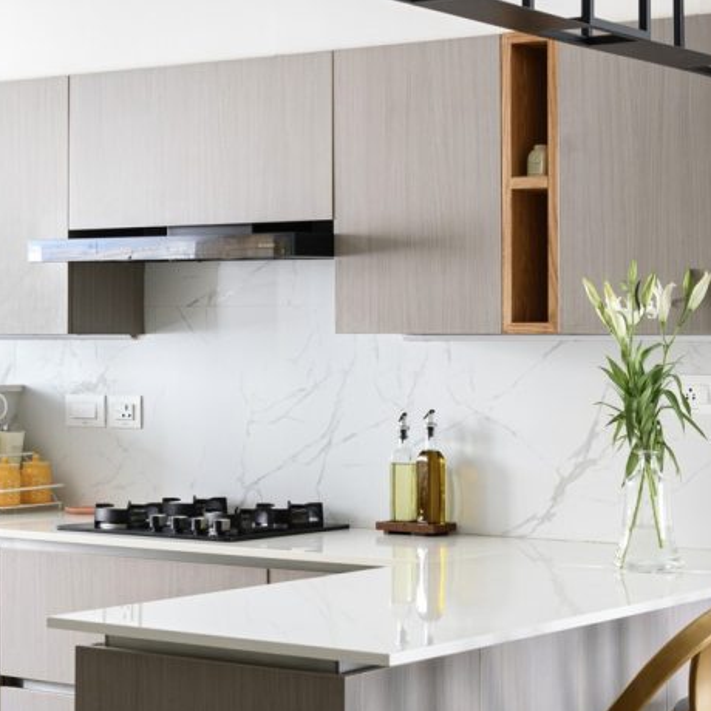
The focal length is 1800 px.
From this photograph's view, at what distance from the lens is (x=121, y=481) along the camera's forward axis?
559cm

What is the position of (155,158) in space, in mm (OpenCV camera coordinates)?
(-570, -561, 5148)

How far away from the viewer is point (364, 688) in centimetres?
305

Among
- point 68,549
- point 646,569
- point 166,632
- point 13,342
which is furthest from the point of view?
point 13,342

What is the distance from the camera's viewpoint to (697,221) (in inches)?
164

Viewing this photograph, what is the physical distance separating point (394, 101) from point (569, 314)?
29.5 inches

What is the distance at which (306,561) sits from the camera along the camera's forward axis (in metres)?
4.46

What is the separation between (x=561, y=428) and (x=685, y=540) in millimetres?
454

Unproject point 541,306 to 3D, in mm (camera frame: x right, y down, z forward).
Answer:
(474, -124, 4558)

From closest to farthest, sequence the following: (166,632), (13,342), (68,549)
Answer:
(166,632) < (68,549) < (13,342)

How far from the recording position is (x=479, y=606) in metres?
3.44

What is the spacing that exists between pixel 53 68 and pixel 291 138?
1011 millimetres

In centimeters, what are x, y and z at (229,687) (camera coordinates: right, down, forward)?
(-22, 58, 313)

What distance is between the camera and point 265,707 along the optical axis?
3086 mm

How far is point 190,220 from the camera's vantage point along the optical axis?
5071mm

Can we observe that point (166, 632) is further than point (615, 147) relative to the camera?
No

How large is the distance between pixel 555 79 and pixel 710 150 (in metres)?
0.46

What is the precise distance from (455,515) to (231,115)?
1269mm

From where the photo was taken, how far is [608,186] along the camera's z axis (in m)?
4.33

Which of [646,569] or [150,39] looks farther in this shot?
[150,39]

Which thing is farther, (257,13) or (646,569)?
(257,13)

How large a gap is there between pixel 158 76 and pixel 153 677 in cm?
237

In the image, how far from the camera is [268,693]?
308 cm
